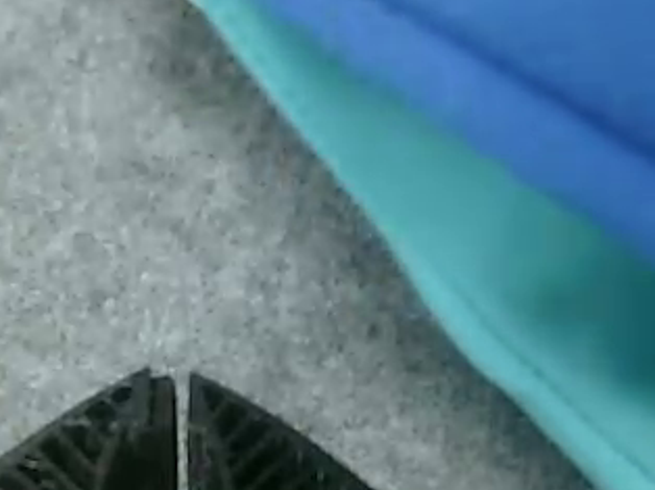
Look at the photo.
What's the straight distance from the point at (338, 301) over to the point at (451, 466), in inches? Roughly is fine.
1
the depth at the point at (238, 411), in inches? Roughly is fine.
5
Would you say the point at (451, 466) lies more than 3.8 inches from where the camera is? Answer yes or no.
Yes
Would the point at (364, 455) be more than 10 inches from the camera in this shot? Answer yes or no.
No
